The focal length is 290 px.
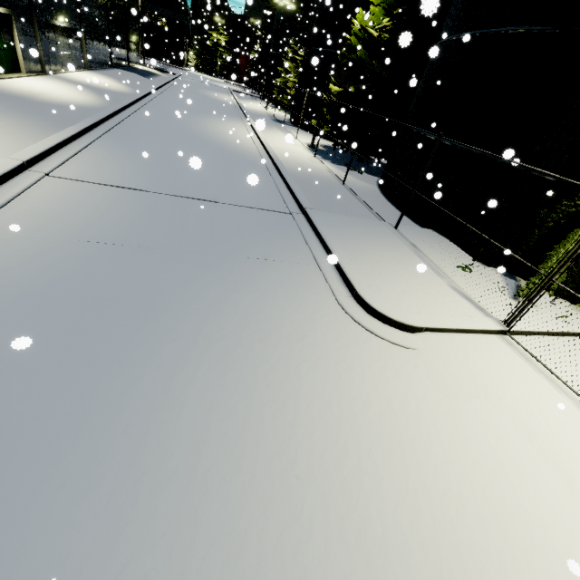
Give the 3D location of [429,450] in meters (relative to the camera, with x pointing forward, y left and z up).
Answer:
(3.78, -1.81, -2.09)

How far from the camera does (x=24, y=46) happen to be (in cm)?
1588

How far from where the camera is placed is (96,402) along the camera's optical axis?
3.23 metres

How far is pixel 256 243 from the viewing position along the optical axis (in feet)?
23.7

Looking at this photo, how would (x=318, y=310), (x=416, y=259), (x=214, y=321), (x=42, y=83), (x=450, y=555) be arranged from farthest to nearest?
1. (x=42, y=83)
2. (x=416, y=259)
3. (x=318, y=310)
4. (x=214, y=321)
5. (x=450, y=555)

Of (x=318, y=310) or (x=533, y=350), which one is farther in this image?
(x=533, y=350)

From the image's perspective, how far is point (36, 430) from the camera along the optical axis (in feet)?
9.44

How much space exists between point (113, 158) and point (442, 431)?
11.5 meters

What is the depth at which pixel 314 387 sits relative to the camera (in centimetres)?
412

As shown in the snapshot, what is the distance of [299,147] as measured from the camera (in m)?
19.4

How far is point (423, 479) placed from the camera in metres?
3.46

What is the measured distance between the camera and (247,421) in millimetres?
3492

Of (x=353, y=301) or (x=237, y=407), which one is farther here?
(x=353, y=301)

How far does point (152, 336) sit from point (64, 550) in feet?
7.66

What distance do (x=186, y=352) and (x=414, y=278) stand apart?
18.4 ft

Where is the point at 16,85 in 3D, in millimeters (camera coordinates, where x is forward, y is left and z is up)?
(13875, 13073, 9778)

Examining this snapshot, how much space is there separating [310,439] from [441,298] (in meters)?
4.84

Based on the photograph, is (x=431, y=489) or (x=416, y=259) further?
(x=416, y=259)

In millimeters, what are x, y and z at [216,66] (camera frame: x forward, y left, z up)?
(64812, 16507, 49926)

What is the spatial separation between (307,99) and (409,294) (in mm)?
26346

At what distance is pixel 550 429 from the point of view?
448 centimetres

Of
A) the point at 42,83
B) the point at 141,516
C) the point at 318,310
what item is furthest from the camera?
the point at 42,83

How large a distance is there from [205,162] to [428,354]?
1072cm
